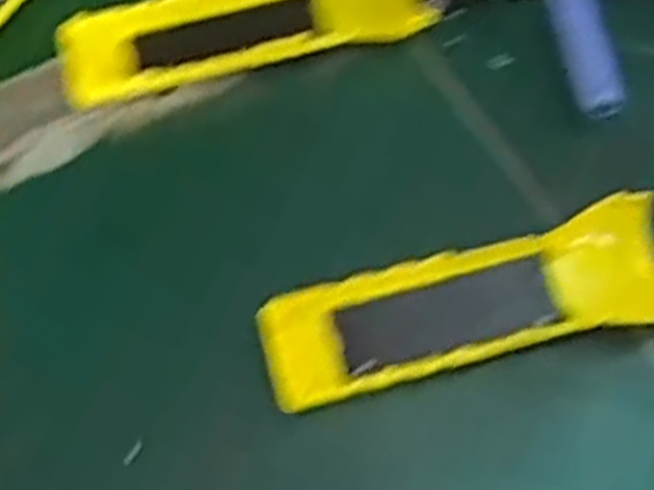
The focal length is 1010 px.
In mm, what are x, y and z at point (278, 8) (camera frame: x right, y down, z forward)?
(-23, -111, 468)

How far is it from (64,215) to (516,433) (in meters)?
0.225

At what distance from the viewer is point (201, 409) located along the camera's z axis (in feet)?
1.578

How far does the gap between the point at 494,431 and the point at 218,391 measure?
12.8 cm

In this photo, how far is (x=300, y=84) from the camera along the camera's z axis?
445 millimetres

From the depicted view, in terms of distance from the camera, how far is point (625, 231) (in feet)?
1.345

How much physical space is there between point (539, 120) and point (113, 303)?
0.215 m

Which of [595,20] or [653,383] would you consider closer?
[653,383]

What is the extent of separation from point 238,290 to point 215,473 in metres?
0.090

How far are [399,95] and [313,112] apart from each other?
0.041 m

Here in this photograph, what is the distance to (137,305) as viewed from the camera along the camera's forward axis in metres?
0.469

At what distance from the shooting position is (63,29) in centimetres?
44.4

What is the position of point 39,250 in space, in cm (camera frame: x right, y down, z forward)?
(-13.1, 0.2, 46.0)

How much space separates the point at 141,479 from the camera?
1.585ft

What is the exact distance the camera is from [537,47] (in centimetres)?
47.1

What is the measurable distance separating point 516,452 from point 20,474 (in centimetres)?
22.9

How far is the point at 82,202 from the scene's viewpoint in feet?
1.480

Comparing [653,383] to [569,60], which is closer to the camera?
[653,383]

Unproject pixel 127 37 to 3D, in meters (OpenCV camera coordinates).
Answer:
(-0.091, -0.095, 0.455)

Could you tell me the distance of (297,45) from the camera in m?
0.443
